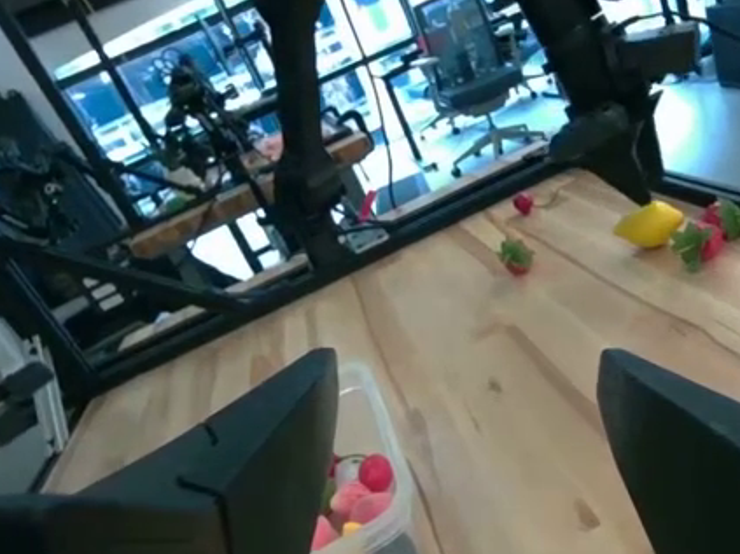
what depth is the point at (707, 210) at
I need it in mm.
479 mm or so.
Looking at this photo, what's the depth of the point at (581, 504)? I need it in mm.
About 311 mm.
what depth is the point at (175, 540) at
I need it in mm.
About 48 mm.
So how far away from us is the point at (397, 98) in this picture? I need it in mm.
Maybe 3465 mm.
